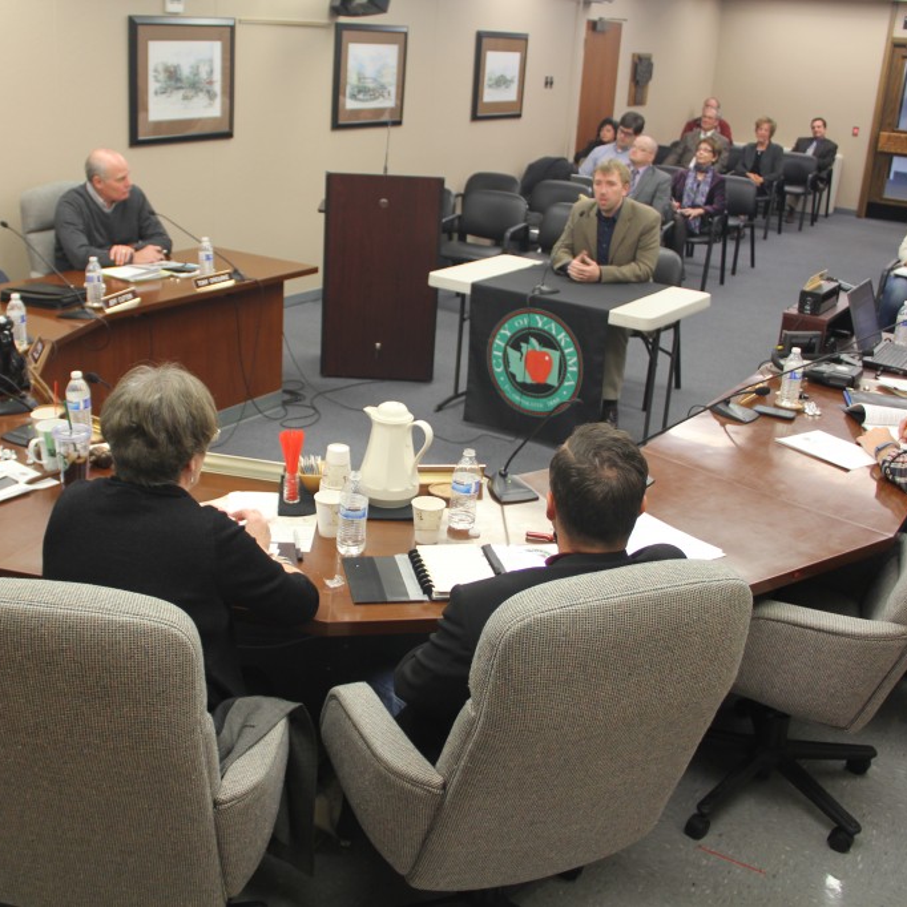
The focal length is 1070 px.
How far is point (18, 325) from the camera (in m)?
3.80
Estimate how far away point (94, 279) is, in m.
4.46
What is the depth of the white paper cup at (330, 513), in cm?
253.7
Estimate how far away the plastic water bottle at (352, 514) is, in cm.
244.9
